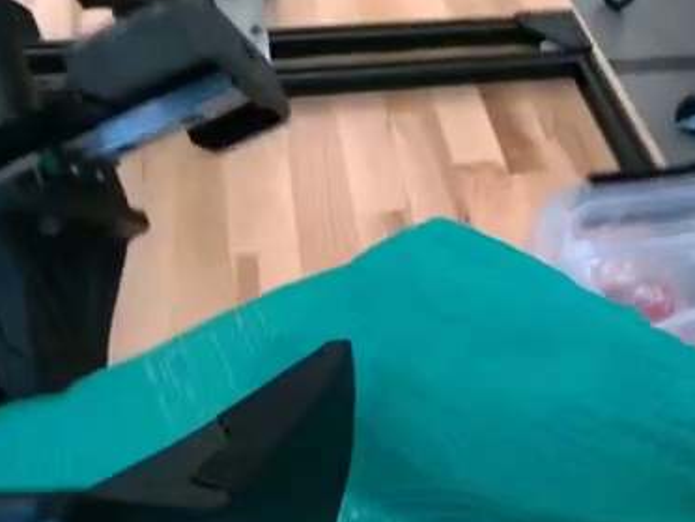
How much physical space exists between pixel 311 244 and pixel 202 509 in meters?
0.396

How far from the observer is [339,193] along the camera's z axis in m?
0.478

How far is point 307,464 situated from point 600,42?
205.4cm

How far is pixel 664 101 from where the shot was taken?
1.661m

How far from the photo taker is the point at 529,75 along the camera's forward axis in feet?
1.803

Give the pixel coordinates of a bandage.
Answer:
[535, 388]

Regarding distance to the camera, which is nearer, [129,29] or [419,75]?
[129,29]

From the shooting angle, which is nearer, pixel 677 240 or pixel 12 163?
pixel 12 163

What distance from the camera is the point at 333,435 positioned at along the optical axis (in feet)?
0.292

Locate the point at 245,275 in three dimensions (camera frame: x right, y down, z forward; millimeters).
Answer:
(-69, 11, 436)

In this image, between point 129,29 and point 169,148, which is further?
point 169,148

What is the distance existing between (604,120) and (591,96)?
33 mm

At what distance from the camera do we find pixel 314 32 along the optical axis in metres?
0.567

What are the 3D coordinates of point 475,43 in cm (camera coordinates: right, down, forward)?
(12.4, -20.9, 57.0)

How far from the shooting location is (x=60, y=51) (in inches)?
21.67

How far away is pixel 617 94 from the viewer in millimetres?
526

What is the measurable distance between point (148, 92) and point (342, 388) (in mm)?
96

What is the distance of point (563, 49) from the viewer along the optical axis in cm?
55.0
